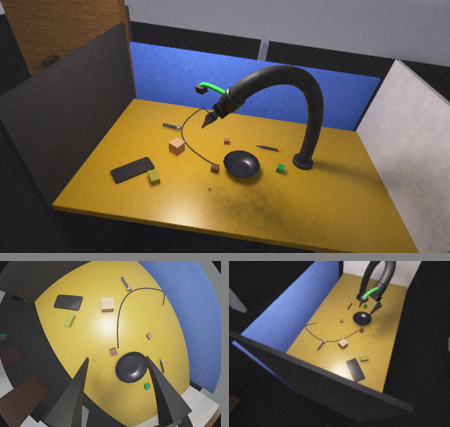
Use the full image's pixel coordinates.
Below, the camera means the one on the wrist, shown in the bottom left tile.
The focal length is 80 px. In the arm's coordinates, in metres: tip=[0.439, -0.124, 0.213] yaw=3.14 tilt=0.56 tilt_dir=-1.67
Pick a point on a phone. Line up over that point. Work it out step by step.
Phone: pixel (68, 302)
Going straight down, the gripper lands at: (110, 343)
Error right in the picture ≈ -0.193 m
Error up in the picture ≈ 0.201 m
Picture right, in the arm's axes = (cos(yaw), sin(yaw)) = (cos(3.14), sin(3.14)) = (-1.000, 0.002)
Picture up, in the arm's axes = (-sin(yaw), cos(yaw)) = (-0.002, -1.000)
Move = error right × picture right + error up × picture up = -0.193 × (-1.000, 0.002) + 0.201 × (-0.002, -1.000) = (0.193, -0.201) m
Target = tip + move = (0.439, -0.124) + (0.193, -0.201) = (0.632, -0.325) m
Length of the move = √(0.193² + (-0.201)²) = 0.279 m
Lined up already (within 0.02 m)? 0.279 ≥ 0.02, so no
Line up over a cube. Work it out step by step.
Cube: pixel (113, 351)
Going straight down, the gripper lands at: (110, 343)
Error right in the picture ≈ 0.012 m
Error up in the picture ≈ -0.033 m
Picture right, in the arm's axes = (cos(yaw), sin(yaw)) = (cos(3.14), sin(3.14)) = (-1.000, 0.002)
Picture up, in the arm's axes = (-sin(yaw), cos(yaw)) = (-0.002, -1.000)
Move = error right × picture right + error up × picture up = 0.012 × (-1.000, 0.002) + (-0.033) × (-0.002, -1.000) = (-0.012, 0.033) m
Target = tip + move = (0.439, -0.124) + (-0.012, 0.033) = (0.427, -0.091) m
Length of the move = √((-0.012)² + 0.033²) = 0.035 m
Lined up already (within 0.02 m)? 0.035 ≥ 0.02, so no
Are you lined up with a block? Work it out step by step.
Block: pixel (149, 335)
Going straight down, the gripper lands at: (110, 343)
Error right in the picture ≈ 0.178 m
Error up in the picture ≈ 0.030 m
Picture right, in the arm's axes = (cos(yaw), sin(yaw)) = (cos(3.14), sin(3.14)) = (-1.000, 0.002)
Picture up, in the arm's axes = (-sin(yaw), cos(yaw)) = (-0.002, -1.000)
Move = error right × picture right + error up × picture up = 0.178 × (-1.000, 0.002) + 0.030 × (-0.002, -1.000) = (-0.178, -0.030) m
Target = tip + move = (0.439, -0.124) + (-0.178, -0.030) = (0.261, -0.154) m
Length of the move = √((-0.178)² + (-0.030)²) = 0.181 m
Lined up (within 0.02 m)? 0.181 ≥ 0.02, so no
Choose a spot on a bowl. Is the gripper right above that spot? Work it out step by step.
Bowl: pixel (131, 367)
Going straight down, the gripper lands at: (110, 343)
Error right in the picture ≈ 0.098 m
Error up in the picture ≈ -0.118 m
Picture right, in the arm's axes = (cos(yaw), sin(yaw)) = (cos(3.14), sin(3.14)) = (-1.000, 0.002)
Picture up, in the arm's axes = (-sin(yaw), cos(yaw)) = (-0.002, -1.000)
Move = error right × picture right + error up × picture up = 0.098 × (-1.000, 0.002) + (-0.118) × (-0.002, -1.000) = (-0.098, 0.118) m
Target = tip + move = (0.439, -0.124) + (-0.098, 0.118) = (0.341, -0.006) m
Length of the move = √((-0.098)² + 0.118²) = 0.153 m
Lined up (within 0.02 m)? 0.153 ≥ 0.02, so no
